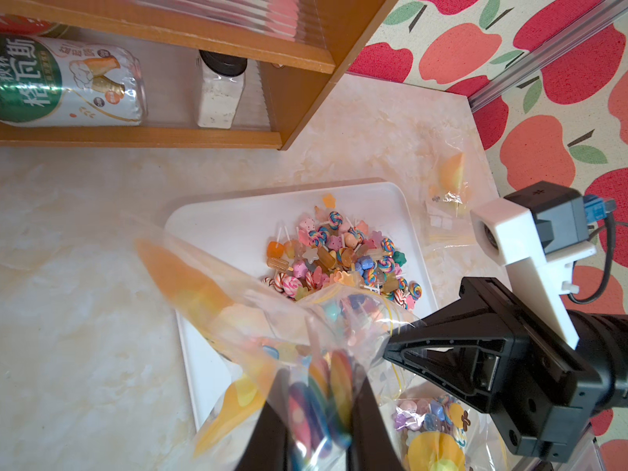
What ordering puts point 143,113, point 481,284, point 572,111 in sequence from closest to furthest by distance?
point 481,284 → point 143,113 → point 572,111

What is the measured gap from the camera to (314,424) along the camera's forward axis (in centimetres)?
6.9

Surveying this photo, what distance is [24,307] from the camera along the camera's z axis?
22.5cm

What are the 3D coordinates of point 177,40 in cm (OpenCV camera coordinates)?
(-9.3, -12.6, 17.6)

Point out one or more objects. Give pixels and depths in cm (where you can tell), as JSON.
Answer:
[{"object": "white tray", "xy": [230, 220], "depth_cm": 32.2}, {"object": "clear ziploc bag", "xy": [247, 310]}, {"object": "candies", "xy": [344, 257], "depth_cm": 35.2}]

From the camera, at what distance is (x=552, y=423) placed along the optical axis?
0.487 ft

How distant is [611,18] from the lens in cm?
50.9

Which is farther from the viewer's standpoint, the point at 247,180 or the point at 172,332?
the point at 247,180

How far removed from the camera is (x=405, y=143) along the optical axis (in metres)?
0.522

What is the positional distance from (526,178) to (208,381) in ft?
2.607

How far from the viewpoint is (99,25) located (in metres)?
0.154

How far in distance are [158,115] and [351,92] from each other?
0.328 meters

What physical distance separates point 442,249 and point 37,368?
1.846 feet

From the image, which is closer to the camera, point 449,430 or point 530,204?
point 530,204

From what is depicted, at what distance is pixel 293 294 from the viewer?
318mm

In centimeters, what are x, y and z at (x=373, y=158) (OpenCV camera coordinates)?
(10.6, -12.9, 47.1)

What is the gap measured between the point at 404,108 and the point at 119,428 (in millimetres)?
631

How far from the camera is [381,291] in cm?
39.4
